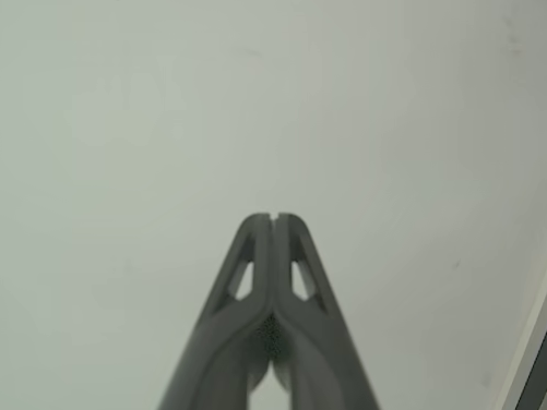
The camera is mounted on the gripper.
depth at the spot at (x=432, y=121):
588 mm
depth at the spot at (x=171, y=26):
533 mm
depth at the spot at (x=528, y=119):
592 mm
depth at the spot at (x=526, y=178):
624 mm
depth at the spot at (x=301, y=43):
545 mm
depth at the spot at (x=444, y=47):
553 mm
